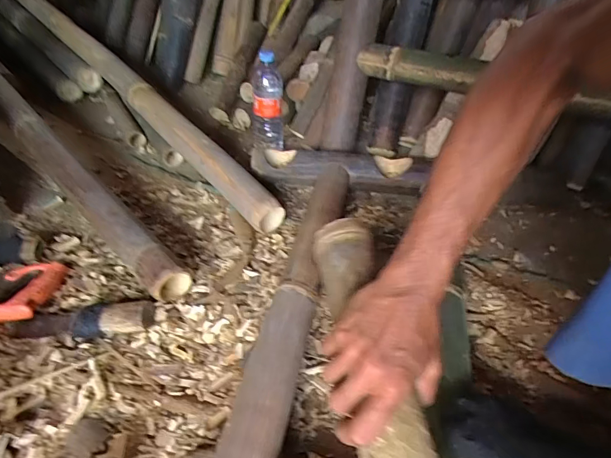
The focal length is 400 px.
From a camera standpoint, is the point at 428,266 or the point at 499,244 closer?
the point at 428,266

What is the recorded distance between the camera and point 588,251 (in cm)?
70.2

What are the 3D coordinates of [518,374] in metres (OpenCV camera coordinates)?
(0.283, 0.194, 0.533)

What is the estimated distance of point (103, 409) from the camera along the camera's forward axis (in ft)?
1.686

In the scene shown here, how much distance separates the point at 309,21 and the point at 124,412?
4.242 feet

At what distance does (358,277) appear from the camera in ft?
1.381

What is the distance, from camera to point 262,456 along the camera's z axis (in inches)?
16.09

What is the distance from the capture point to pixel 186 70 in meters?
1.279

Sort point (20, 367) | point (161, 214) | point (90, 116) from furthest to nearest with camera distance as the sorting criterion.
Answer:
1. point (90, 116)
2. point (161, 214)
3. point (20, 367)

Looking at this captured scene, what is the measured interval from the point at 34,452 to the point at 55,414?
5.0cm

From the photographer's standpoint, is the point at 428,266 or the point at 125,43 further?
the point at 125,43

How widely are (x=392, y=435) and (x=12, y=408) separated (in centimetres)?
49.0

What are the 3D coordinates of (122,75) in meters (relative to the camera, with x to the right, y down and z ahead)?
(-0.464, -0.390, 1.014)

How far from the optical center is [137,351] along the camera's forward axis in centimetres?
58.1

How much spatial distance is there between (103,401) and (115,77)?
2.722ft

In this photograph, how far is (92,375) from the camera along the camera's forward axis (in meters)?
0.544

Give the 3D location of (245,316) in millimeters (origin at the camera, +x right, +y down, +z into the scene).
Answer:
(-91, 134, 609)

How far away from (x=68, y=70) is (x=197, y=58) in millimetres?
383

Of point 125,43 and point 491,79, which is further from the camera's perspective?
point 125,43

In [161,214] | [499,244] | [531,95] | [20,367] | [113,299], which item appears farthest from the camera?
[161,214]

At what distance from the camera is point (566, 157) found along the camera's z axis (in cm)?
76.8

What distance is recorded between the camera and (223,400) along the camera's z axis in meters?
0.513

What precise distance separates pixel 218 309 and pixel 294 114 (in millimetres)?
664
